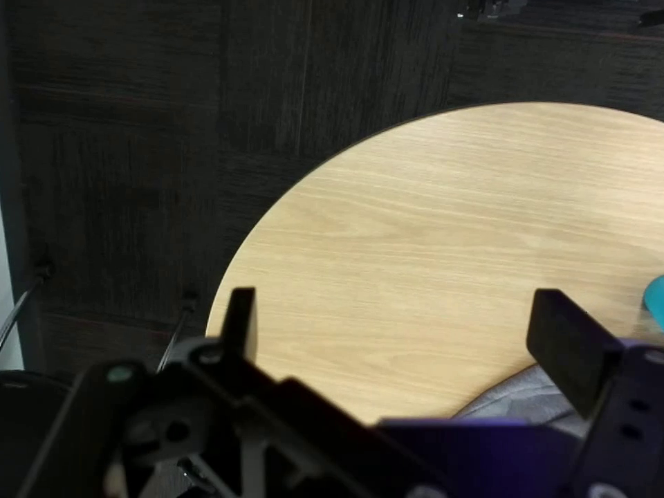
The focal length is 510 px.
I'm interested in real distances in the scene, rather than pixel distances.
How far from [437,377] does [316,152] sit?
89.8 cm

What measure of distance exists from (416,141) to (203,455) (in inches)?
23.41

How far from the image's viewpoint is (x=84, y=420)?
0.090m

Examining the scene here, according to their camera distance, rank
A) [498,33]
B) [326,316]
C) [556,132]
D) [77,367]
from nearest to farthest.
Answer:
[556,132], [326,316], [498,33], [77,367]

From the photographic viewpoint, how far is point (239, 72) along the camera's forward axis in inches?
56.73

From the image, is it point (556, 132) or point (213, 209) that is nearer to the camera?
point (556, 132)

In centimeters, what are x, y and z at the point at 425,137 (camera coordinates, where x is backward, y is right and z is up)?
(-65.9, 11.7, 14.2)

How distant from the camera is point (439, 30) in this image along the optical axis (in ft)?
4.457

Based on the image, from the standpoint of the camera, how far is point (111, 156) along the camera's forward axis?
1.577m

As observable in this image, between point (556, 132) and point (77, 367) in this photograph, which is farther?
point (77, 367)

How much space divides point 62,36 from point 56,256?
29.01 inches

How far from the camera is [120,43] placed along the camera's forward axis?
1439mm

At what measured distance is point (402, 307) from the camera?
29.26 inches

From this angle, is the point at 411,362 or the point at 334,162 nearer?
the point at 334,162

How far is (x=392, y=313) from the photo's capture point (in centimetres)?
74.8

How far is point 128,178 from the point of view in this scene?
5.241 ft

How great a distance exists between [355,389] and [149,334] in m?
1.240

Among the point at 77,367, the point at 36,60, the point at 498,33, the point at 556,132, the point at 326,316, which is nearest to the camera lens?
the point at 556,132

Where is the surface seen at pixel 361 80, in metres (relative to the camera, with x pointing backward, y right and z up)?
(-1.423, 0.079, 0.469)

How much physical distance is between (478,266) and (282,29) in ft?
3.215

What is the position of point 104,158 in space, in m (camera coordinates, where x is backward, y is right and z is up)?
(-1.581, -0.728, 0.290)

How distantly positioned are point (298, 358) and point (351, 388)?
0.315ft

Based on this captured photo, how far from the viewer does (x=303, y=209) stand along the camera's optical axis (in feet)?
2.303
